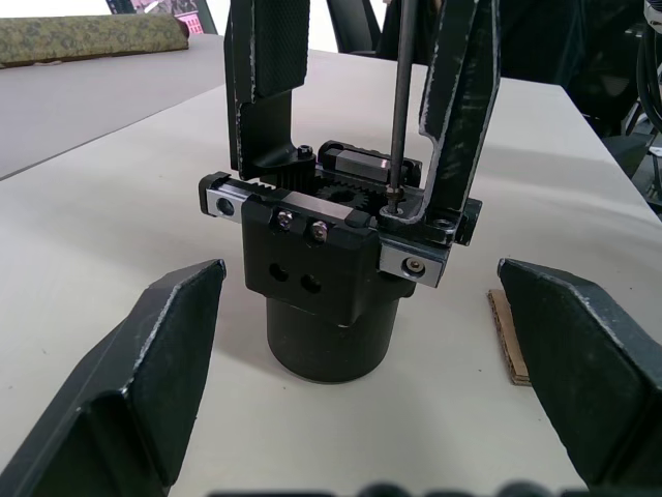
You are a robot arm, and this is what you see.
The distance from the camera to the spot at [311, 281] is 11.3 centimeters.
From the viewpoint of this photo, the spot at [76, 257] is 18.4 centimeters away.
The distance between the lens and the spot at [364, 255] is 10.0 centimeters.
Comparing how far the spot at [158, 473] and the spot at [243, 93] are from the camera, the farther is the spot at [243, 93].
